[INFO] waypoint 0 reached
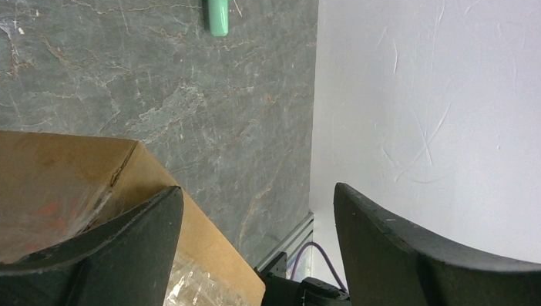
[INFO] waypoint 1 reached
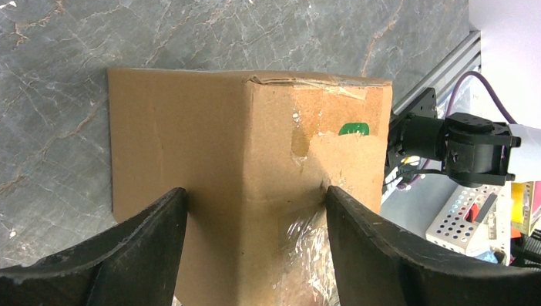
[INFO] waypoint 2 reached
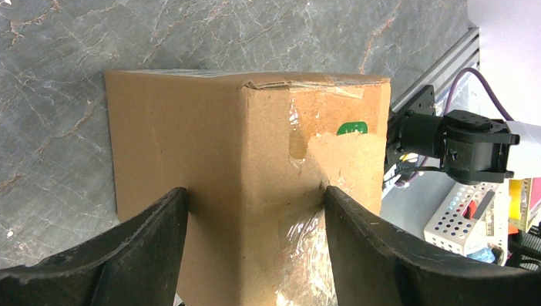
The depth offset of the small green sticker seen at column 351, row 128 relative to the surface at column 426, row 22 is -378 millimeters.
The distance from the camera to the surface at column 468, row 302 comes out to 52 millimeters.
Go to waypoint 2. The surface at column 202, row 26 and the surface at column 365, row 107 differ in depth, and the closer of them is the surface at column 365, row 107.
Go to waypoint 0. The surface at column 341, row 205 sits 133 millimeters from the camera.
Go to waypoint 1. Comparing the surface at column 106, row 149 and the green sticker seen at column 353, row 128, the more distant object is the surface at column 106, row 149.
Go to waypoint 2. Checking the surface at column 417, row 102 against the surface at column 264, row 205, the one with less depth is the surface at column 264, row 205.
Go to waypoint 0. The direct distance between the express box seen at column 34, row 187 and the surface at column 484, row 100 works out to 736 millimeters.
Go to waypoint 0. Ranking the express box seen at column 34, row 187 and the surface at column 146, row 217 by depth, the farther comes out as the express box seen at column 34, row 187.
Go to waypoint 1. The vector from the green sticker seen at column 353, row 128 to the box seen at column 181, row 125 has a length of 77 millimeters.
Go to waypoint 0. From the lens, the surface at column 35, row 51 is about 196 millimeters away.
